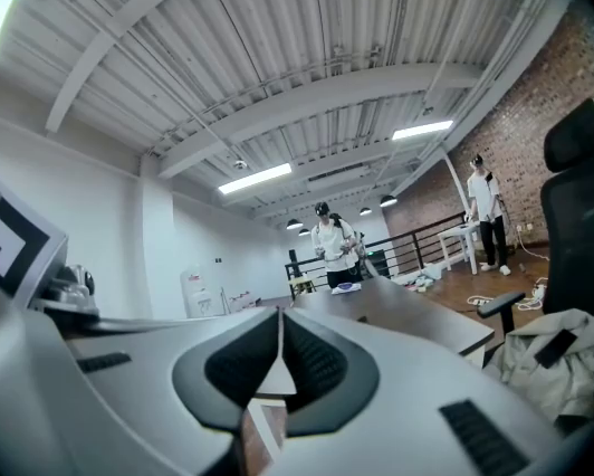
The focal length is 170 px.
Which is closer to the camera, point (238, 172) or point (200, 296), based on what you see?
point (200, 296)

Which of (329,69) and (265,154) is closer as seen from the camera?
(329,69)

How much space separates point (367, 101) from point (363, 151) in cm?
137.9

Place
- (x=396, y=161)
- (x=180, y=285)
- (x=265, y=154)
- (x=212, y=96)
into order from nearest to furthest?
(x=212, y=96) → (x=180, y=285) → (x=265, y=154) → (x=396, y=161)

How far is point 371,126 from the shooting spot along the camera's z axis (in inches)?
108.21

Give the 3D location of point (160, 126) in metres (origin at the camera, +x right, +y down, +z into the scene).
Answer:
(-1.756, -1.417, 1.478)

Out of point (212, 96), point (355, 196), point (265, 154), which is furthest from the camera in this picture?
point (355, 196)

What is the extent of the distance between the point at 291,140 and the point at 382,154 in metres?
2.132

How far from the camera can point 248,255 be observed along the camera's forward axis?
4.847 metres

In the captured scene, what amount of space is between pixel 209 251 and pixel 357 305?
3.167 meters

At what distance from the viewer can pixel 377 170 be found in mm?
4386

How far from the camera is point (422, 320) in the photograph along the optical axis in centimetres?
58.5

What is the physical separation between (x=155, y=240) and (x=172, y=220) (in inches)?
18.29

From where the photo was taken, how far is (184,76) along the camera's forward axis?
1.018 meters

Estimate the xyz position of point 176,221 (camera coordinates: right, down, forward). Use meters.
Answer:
(-2.137, -0.254, 2.561)

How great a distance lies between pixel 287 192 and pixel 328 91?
3380mm

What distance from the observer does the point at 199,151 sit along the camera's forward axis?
1791 millimetres

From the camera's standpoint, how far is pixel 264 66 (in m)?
1.236

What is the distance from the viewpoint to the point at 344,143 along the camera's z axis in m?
3.123

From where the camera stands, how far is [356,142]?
3218 millimetres

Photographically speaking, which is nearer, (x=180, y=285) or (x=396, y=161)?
(x=180, y=285)

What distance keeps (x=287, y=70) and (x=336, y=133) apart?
5.321 feet

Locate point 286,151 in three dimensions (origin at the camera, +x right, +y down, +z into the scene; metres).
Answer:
(-0.181, -1.643, 2.940)
